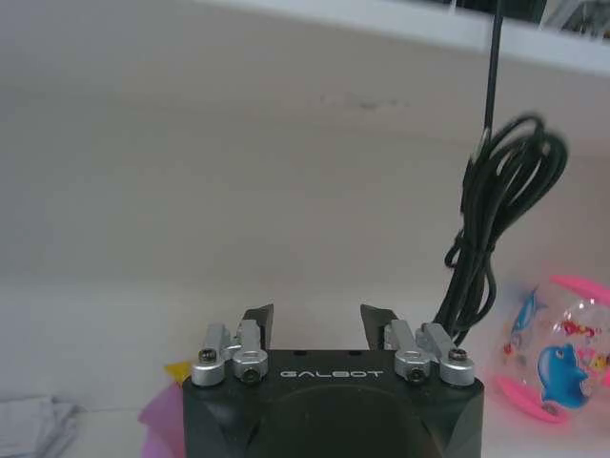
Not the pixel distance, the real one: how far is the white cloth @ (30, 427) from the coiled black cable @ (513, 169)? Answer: around 42.6 cm
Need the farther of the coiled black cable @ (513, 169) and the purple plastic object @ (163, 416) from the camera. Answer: the purple plastic object
